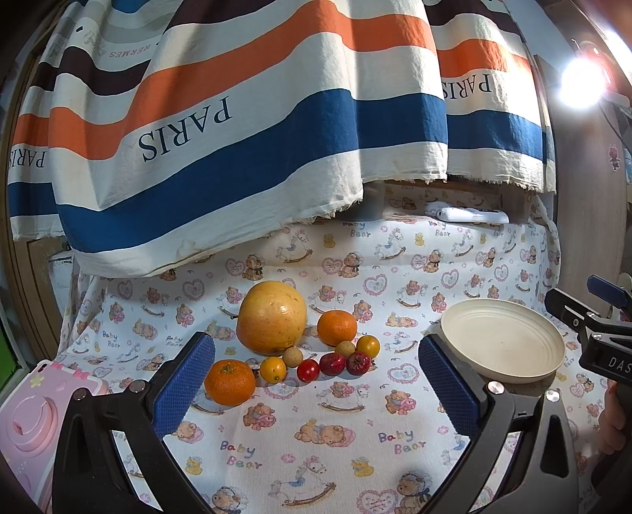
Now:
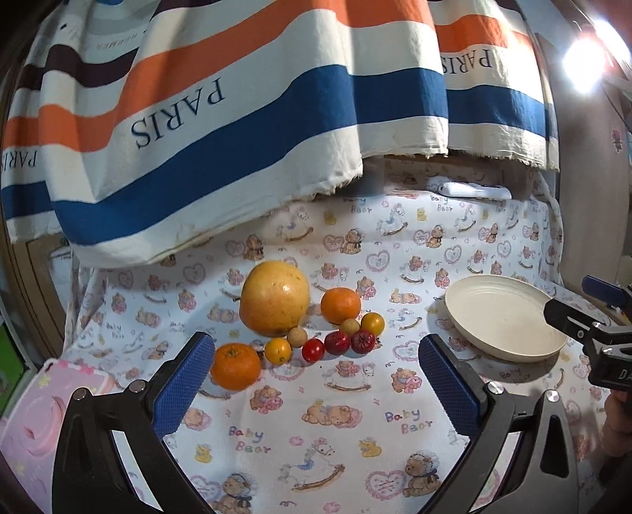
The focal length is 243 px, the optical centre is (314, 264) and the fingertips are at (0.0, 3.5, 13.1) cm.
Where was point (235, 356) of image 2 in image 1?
[230, 372]
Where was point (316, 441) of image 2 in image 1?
[308, 459]
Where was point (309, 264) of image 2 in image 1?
[307, 286]
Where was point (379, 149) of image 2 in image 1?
[380, 174]
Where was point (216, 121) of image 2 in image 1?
[222, 140]
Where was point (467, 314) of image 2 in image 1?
[462, 338]
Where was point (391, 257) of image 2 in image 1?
[388, 281]
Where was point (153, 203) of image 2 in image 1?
[156, 217]
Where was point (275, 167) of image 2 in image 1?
[277, 189]
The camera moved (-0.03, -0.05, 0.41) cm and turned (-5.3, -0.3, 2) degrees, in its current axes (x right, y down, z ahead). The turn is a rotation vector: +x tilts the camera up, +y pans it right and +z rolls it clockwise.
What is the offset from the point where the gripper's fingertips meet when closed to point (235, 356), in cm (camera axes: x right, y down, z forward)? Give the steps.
Match in image 1: (230, 372)
Lens distortion: too large to triangulate
Depth ≈ 20.1 cm
Right of the camera ≈ -7.2 cm
Down from the camera ≈ 8.4 cm
From the fingertips = (right, down, depth) − fingertips = (-7.2, 8.4, 20.1) − (0.0, 3.5, 13.1) = (-7.2, 4.9, 7.0) cm
Between the fingers? no
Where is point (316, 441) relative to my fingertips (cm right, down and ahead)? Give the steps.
Match in image 1: (308, 459)
Lens distortion: too large to triangulate
Depth ≈ 15.3 cm
Right of the camera ≈ 0.1 cm
Down from the camera ≈ 13.8 cm
From the fingertips = (right, down, depth) − fingertips = (0.1, 13.8, 15.3) − (0.0, 3.5, 13.1) = (0.1, 10.3, 2.2) cm
Between the fingers? no
